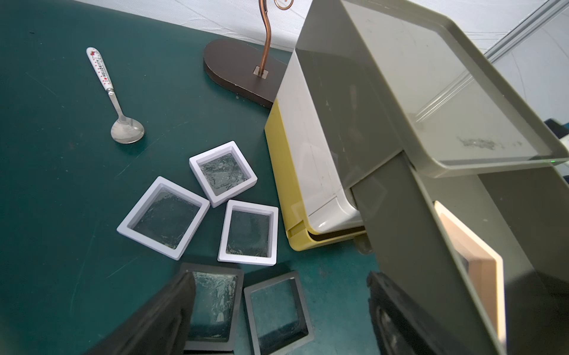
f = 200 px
- Would you need to slide right to line up with the spoon? (Y/N)
- N
- Quick check: fingertips to the spoon, along the approach axis, how far?
- 0.189 meters
- How long is a straight line from the fingertips to the white box located at 163,185?
- 0.208 meters
